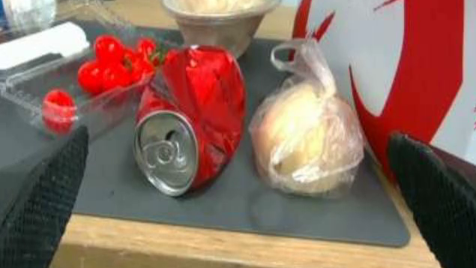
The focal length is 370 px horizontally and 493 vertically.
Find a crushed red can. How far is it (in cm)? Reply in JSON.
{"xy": [210, 79], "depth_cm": 32.7}
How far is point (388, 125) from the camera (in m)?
0.301
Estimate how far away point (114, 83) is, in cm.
37.1
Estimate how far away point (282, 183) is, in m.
0.282
